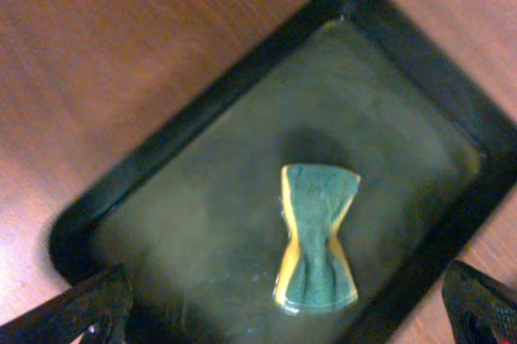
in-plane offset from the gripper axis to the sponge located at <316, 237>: right 2 cm; down 6 cm
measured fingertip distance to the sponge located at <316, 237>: 11 cm
